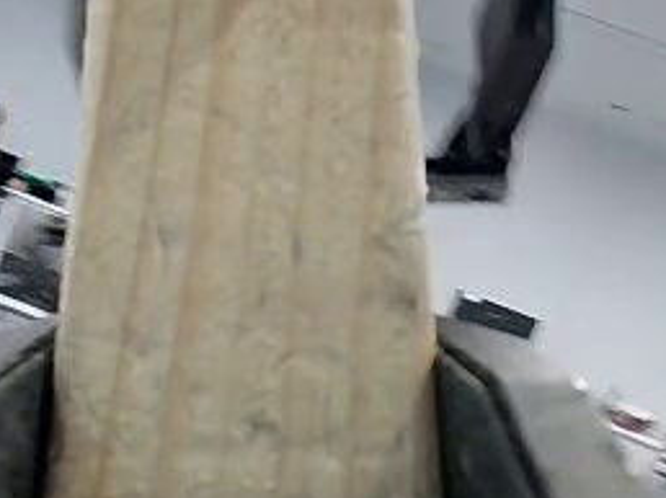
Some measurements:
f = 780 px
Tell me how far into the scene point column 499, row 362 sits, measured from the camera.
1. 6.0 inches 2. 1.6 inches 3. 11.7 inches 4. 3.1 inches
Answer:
4
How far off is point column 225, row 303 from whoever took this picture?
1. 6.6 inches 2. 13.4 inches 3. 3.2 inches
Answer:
3
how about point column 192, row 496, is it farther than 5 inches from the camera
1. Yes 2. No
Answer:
2
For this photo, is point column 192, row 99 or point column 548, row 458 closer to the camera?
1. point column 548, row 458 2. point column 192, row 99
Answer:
1
